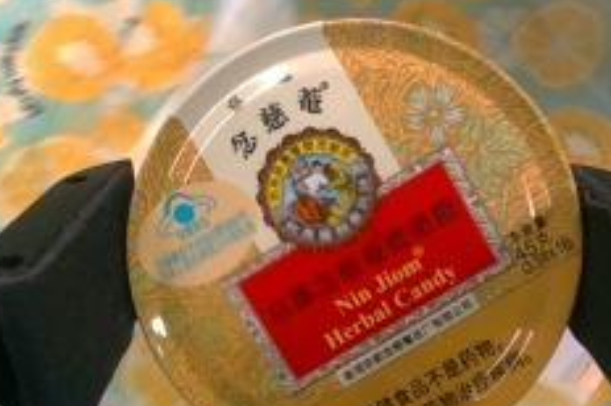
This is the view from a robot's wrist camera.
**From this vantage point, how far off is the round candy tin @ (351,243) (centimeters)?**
8

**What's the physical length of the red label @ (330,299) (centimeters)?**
3

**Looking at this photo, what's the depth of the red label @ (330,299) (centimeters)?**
8

